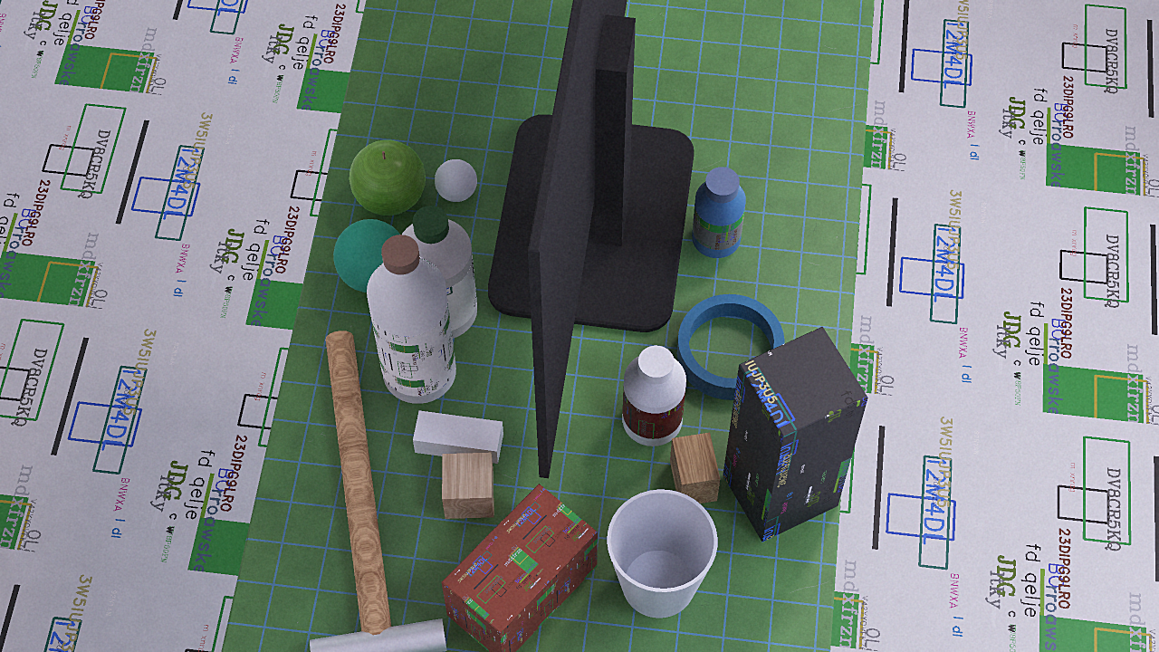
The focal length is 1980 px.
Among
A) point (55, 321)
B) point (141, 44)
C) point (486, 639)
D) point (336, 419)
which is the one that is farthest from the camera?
point (141, 44)

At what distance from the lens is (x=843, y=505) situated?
2.645 m

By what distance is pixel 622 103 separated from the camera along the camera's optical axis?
162.4 cm

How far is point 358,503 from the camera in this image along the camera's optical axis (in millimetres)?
1682

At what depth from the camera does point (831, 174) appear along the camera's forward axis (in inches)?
73.66

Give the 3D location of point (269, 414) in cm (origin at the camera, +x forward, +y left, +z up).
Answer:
(271.3, 42.6, -12.1)

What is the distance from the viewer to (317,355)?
1779 millimetres

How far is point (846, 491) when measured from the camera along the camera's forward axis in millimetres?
2655

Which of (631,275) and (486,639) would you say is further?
(631,275)

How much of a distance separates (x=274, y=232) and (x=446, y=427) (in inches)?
47.41

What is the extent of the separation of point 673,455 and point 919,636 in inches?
38.41

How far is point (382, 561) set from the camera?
166.8 cm

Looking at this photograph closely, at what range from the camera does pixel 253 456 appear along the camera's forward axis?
8.801 ft

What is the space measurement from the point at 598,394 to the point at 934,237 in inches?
47.57

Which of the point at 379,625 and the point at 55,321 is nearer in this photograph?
the point at 379,625

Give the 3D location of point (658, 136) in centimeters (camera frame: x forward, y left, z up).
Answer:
(188.0, -7.5, 18.0)

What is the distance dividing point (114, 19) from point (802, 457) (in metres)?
1.816
